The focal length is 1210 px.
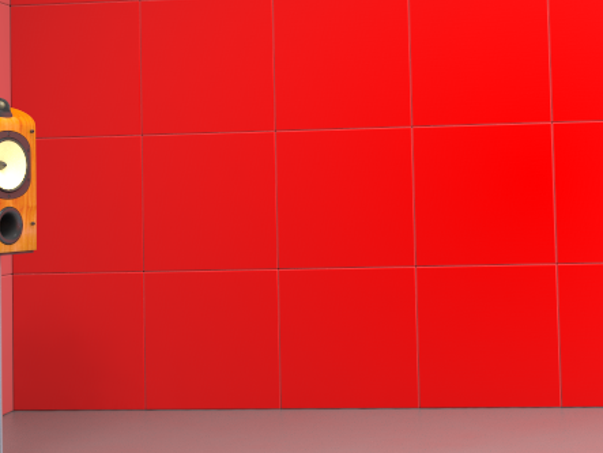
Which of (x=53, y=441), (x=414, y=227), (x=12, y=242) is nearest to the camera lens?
(x=12, y=242)

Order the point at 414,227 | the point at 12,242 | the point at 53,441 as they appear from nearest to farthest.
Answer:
1. the point at 12,242
2. the point at 53,441
3. the point at 414,227

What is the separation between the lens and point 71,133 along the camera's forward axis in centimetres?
455

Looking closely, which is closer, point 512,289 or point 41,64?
point 512,289

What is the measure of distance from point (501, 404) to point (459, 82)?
115 centimetres

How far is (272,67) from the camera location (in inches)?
173

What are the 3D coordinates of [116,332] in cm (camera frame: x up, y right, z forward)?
(-38, -67, 454)

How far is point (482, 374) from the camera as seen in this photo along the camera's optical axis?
4.28 m

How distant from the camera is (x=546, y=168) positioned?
4212 millimetres

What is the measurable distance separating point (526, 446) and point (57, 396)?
1.82 m

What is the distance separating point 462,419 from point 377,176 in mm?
900

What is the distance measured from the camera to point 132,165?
4503mm

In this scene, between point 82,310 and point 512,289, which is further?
point 82,310

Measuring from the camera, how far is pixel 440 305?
431 cm

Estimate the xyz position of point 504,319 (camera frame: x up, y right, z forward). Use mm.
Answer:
(-327, 716, 4264)

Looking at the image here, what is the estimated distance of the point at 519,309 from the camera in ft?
14.0

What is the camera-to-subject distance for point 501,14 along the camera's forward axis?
13.9 ft

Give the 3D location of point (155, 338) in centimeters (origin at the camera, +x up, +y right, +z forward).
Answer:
(-40, -52, 451)

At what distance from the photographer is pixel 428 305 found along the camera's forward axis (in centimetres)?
431

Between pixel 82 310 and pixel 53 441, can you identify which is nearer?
pixel 53 441

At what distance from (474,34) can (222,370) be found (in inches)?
59.6

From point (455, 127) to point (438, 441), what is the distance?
1.13m

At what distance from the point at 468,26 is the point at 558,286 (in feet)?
3.20
